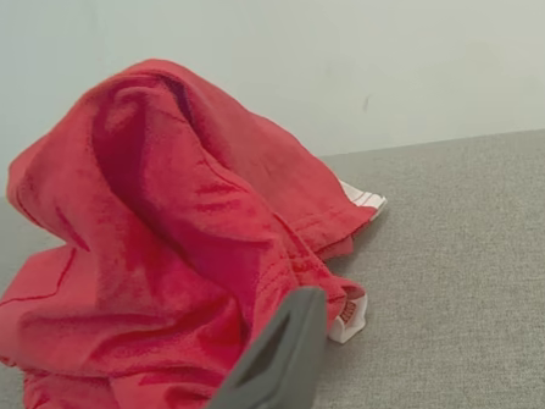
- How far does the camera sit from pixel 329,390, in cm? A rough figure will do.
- Pixel 329,390 sits about 25 centimeters away.
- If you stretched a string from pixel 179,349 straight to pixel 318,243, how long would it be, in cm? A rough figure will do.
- I'd say 9 centimeters.
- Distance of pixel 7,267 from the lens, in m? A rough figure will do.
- 0.45 meters from the camera.
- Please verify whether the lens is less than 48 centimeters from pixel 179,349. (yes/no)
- Yes
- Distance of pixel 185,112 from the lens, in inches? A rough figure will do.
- It's 10 inches away.
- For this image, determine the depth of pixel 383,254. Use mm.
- It's 331 millimeters away.
